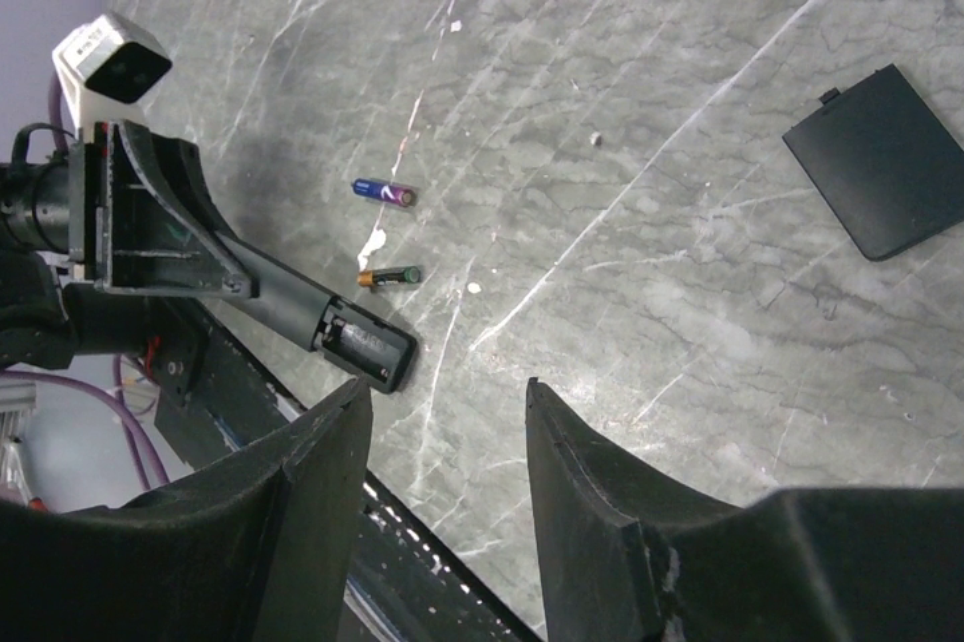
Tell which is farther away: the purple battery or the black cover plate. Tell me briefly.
That would be the purple battery.
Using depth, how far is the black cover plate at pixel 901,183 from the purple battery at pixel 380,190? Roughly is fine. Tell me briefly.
That's roughly 24 centimetres.
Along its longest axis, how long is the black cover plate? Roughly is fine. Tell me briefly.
6 centimetres end to end.
